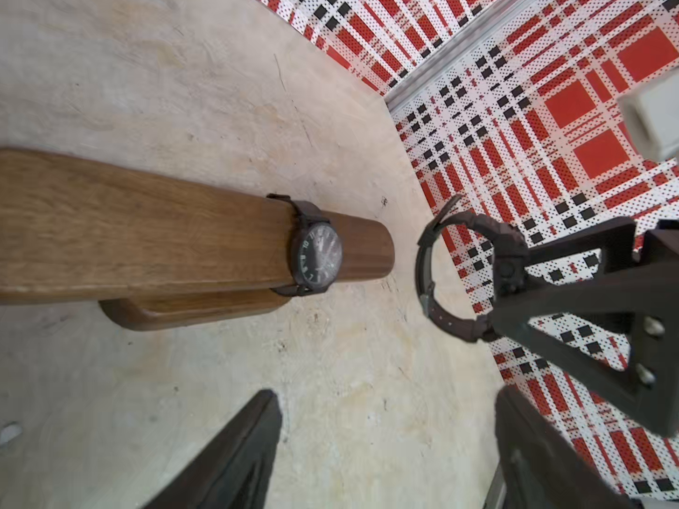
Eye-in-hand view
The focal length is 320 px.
As the gripper's camera sees it, which way, up or down, to aim at the brown wooden stand near (x=52, y=227)? Tell me briefly. Camera frame says up.
how much further does the gripper need to advance to be level with the black-strapped watch near (x=314, y=247)
(Unit: inches) No need to be exact. Tell me briefly. Looks like 4 inches.
The brown wooden stand near (x=52, y=227) - right of the hand or not? nope
Tell me which way, left or right, the TCP should go for the black-strapped watch near (x=314, y=247). Tell me briefly. Left, no doubt.
